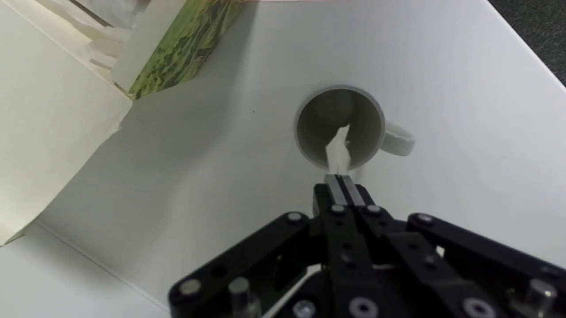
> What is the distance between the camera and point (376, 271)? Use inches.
3.7
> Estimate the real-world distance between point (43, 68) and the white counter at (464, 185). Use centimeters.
41.2
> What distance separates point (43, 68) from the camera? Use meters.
0.229
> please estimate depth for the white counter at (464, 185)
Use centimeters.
37.0
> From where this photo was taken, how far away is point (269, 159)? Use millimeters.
385
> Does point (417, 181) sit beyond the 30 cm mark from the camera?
yes
